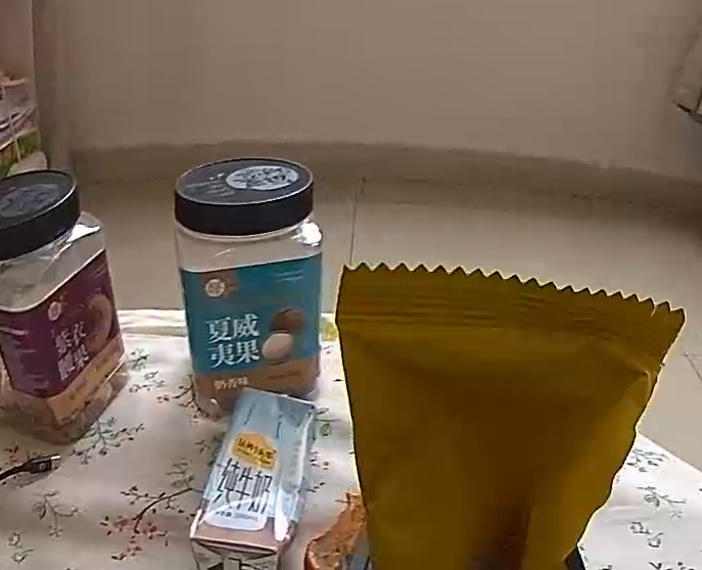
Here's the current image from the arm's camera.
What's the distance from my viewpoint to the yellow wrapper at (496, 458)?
around 9.4 centimetres
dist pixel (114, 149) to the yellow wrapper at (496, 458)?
around 171.5 centimetres
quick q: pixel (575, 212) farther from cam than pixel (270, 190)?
yes
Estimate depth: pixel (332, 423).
around 42.7 centimetres
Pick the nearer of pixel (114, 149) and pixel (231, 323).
pixel (231, 323)
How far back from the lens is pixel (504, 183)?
around 164.2 centimetres
